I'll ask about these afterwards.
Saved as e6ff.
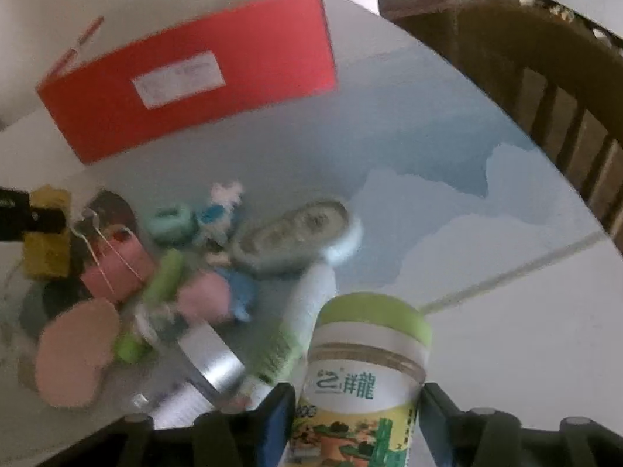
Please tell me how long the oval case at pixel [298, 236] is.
0.084m.
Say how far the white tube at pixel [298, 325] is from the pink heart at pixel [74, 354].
0.147m.
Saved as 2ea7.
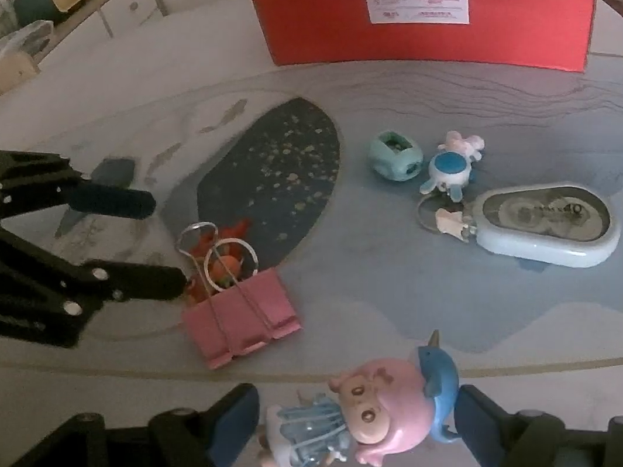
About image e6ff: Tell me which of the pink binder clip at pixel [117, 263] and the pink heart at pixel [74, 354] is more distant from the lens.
The pink binder clip.
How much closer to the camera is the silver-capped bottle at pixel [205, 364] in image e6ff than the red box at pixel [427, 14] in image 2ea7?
0.094m.
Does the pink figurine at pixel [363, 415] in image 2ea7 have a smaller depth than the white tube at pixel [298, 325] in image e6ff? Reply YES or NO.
YES.
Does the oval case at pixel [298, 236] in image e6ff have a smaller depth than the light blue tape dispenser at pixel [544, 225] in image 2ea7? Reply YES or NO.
NO.
